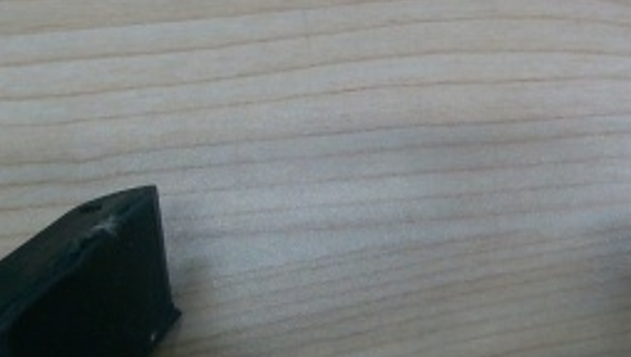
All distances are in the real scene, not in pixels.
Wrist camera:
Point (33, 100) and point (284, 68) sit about 6cm from each other.
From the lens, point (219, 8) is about 13cm away.
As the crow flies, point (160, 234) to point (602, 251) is 8cm.
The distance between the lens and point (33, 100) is 13cm.
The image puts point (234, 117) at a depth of 12cm.
